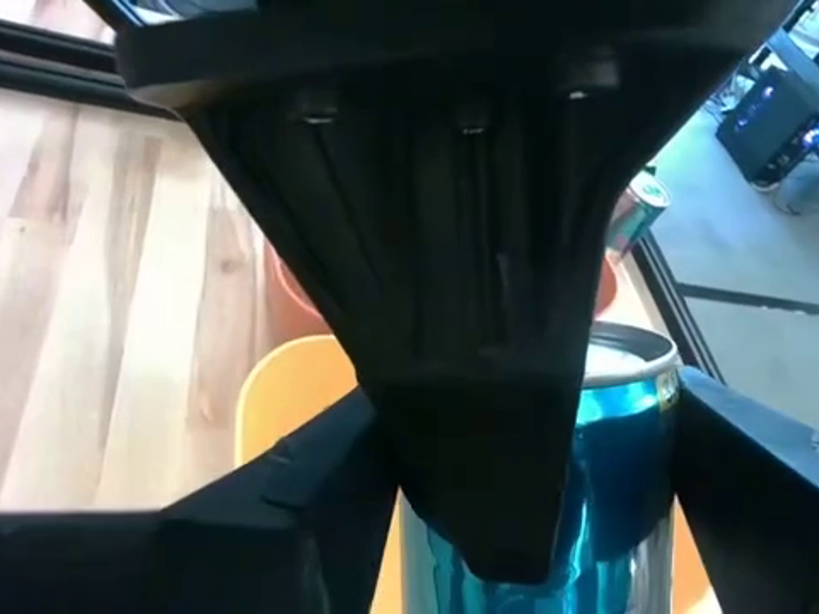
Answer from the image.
hand lateral shift for the blue can at pixel (x=608, y=579):
8 millimetres to the right
EE vertical move in image to aim at the blue can at pixel (x=608, y=579):
Down
